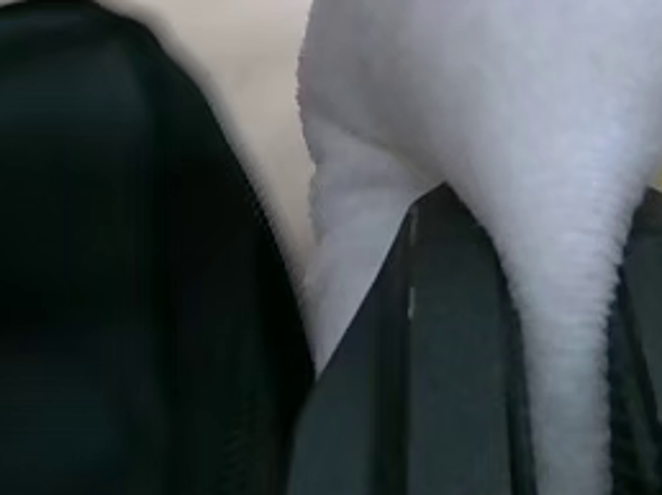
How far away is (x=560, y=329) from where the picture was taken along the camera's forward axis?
68 mm

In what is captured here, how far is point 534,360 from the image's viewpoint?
0.068m

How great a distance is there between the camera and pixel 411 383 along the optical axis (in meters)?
0.064

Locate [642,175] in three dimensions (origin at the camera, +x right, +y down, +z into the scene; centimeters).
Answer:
(2.3, -0.5, 7.4)

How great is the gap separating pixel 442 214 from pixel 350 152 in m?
0.033

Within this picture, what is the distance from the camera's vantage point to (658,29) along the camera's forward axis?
0.076m

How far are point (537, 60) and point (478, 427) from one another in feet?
0.093

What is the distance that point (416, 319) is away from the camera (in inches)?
2.63

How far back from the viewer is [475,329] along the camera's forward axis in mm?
65

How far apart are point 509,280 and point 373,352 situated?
1.0 cm

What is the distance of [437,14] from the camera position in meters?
0.081

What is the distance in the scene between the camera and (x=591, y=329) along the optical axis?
0.221ft

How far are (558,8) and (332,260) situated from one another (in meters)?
0.040

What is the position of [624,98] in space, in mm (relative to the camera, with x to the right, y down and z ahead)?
(22, -11, 74)
